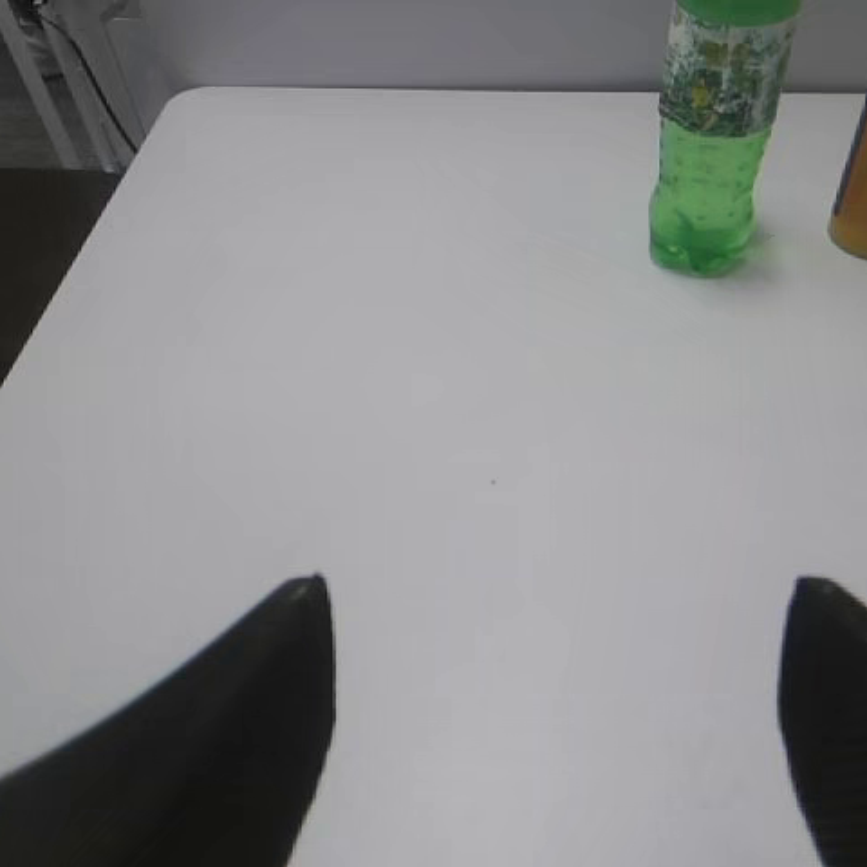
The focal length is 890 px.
The off-center distance of the soda bottle seen at [727, 55] from the gripper centerline is 0.079 m to the right.
Only counting the approach direction, the soda bottle seen at [727, 55] is forward of the fingertip plane by 0.316 m.
To point straight at the soda bottle seen at [727, 55], the robot's hand shifts in its camera picture up.
